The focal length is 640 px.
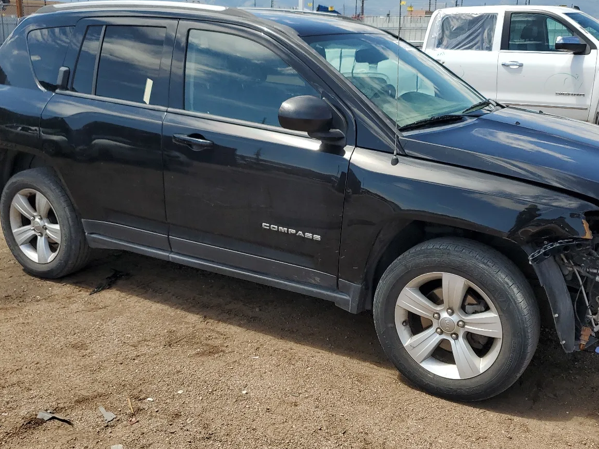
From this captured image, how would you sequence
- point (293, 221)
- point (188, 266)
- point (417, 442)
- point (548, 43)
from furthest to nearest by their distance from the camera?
point (548, 43) → point (188, 266) → point (293, 221) → point (417, 442)

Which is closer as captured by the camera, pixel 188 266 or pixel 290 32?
pixel 290 32

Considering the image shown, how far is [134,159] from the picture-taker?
4001 millimetres

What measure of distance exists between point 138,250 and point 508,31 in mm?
6811

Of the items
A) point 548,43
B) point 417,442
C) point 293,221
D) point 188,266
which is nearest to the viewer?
point 417,442

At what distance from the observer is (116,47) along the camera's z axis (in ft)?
13.6

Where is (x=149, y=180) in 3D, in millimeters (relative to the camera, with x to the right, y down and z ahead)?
(-930, -275, 3979)

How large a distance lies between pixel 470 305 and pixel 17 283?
3288 millimetres

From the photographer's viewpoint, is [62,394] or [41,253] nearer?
[62,394]

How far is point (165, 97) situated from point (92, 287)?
1582 millimetres

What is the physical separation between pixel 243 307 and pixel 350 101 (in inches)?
65.5

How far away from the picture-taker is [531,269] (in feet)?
10.2

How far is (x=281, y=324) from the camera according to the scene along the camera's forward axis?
161 inches

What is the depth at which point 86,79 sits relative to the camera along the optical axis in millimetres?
4267

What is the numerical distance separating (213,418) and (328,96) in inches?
68.2

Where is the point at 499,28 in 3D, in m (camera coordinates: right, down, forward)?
(2.84, -2.78, 8.98)

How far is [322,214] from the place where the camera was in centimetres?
342

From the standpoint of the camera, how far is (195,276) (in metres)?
4.85

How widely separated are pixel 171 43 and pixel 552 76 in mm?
6372

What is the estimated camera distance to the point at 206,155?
146 inches

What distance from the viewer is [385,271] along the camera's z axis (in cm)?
336

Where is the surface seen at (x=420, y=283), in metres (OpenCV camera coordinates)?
(0.60, 0.29, 3.20)
